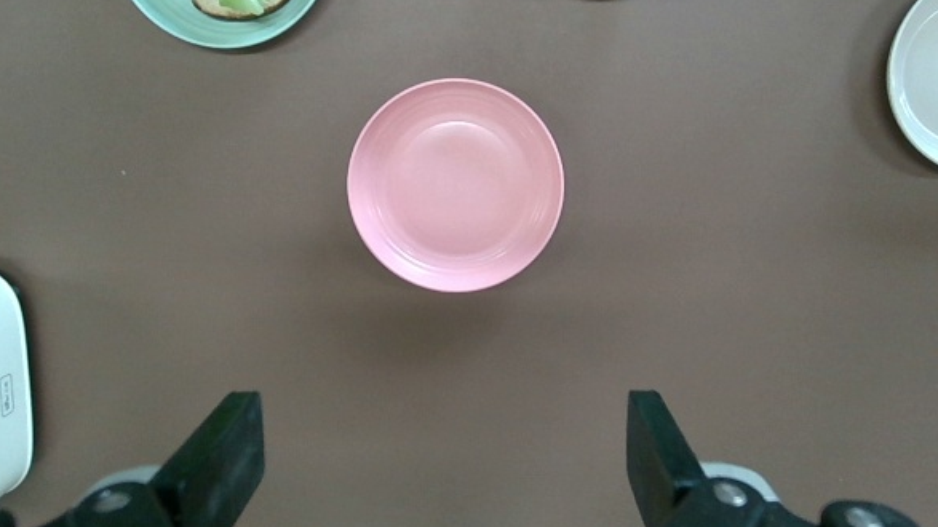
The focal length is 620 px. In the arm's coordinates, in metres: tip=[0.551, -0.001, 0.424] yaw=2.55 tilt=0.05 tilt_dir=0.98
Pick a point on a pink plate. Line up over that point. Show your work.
Pink plate: pixel (454, 186)
Going straight down, the gripper lands at: (475, 175)
Offset right in the picture ≈ -0.021 m
Offset up in the picture ≈ -0.010 m
Picture right, in the arm's axes = (cos(yaw), sin(yaw)) = (cos(2.55), sin(2.55)) = (-0.830, 0.558)
Picture up, in the arm's axes = (-sin(yaw), cos(yaw)) = (-0.558, -0.830)
Move = offset right * picture right + offset up * picture up = -0.021 * (-0.830, 0.558) + (-0.010) * (-0.558, -0.830) = (0.023, -0.003) m
Target = tip + move = (0.551, -0.001) + (0.023, -0.003) = (0.574, -0.004) m
Distance to move = sqrt(0.023^2 + (-0.003)^2) = 0.023 m
Already lined up (within 0.02 m)? 0.023 >= 0.02, so no
